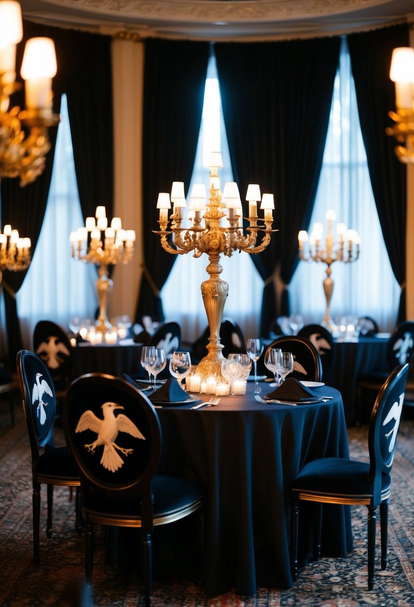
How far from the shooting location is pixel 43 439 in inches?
148

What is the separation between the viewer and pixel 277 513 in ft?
11.1

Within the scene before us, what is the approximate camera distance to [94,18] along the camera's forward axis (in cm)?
898

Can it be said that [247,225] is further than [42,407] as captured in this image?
Yes

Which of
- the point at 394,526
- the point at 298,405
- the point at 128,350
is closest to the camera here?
the point at 298,405

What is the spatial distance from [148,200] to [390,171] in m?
3.07

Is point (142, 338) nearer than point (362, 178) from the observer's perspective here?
Yes

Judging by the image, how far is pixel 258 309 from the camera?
9.29m

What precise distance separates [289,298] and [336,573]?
5.70 m

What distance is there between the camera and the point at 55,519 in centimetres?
445

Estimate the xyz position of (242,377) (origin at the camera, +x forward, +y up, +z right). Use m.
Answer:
(3.76, -0.39, 0.19)

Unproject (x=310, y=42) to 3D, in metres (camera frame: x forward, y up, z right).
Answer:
(9.12, 3.34, 1.33)

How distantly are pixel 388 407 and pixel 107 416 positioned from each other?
1.31 metres

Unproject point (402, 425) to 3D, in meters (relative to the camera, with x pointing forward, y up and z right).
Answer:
(7.38, -1.26, 2.02)

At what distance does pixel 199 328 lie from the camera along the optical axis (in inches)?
366

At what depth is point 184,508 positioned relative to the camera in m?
3.17

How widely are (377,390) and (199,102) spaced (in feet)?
14.5

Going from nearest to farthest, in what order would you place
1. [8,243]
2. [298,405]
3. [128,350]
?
[298,405] < [128,350] < [8,243]

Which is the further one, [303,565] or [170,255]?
[170,255]

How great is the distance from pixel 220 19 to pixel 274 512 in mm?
7118

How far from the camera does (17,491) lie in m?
5.01

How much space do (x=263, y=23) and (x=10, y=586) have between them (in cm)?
765

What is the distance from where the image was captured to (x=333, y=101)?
912 centimetres
